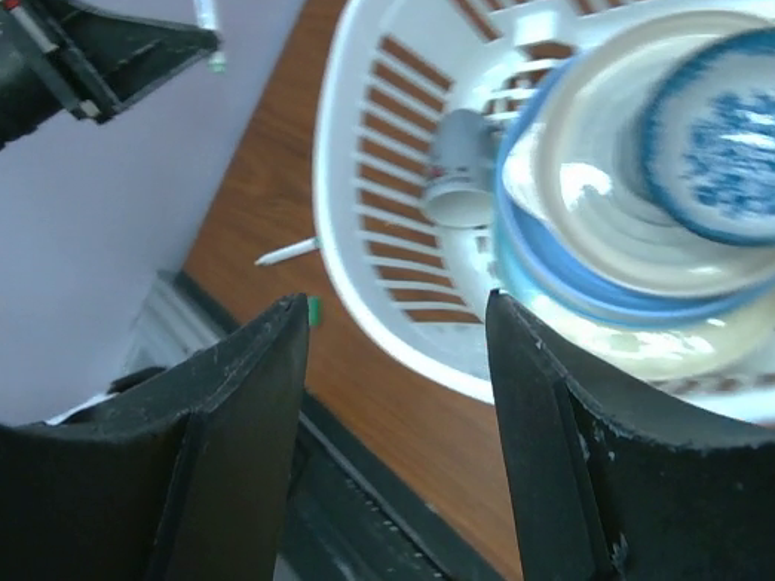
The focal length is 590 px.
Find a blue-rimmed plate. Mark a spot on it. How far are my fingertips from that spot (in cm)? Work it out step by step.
Where the fingertips would meet: pixel (395, 303), depth ≈ 14.9 cm
Blue-rimmed plate: pixel (753, 128), depth ≈ 34.3 cm
Forward = object depth − fingertip depth = 34.3 − 14.9 = 19.4 cm
Right of the fingertips ≈ 21.1 cm
Down from the fingertips ≈ -8.0 cm
Distance = √(forward² + right² + down²) = √(19.4² + 21.1² + (-8.0)²) = 29.8 cm
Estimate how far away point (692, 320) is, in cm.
35.1
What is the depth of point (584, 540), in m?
0.071
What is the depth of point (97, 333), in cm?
80.4
